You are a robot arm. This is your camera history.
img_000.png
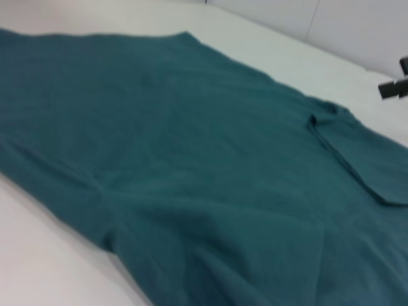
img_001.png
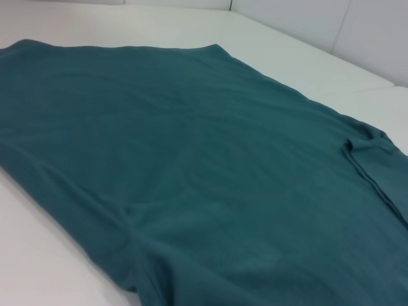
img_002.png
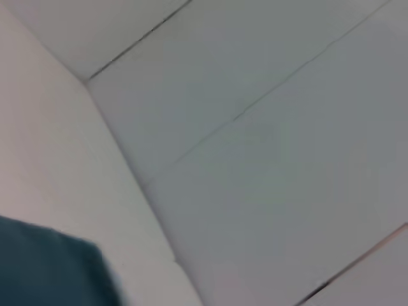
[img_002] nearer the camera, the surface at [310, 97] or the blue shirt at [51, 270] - the blue shirt at [51, 270]
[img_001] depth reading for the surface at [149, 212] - 0.344 meters
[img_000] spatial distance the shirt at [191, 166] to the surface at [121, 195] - 0.091 meters
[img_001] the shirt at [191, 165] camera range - 0.425 meters
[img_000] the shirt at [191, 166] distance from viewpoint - 0.397 meters
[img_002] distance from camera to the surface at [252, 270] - 0.711 meters
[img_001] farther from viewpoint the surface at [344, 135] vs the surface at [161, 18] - the surface at [161, 18]
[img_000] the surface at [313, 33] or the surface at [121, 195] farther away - the surface at [313, 33]
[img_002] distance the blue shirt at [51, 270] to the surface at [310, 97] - 0.638 meters
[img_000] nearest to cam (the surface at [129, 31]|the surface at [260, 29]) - the surface at [129, 31]
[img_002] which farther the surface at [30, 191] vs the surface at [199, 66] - the surface at [199, 66]
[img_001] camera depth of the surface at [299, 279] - 0.313 meters
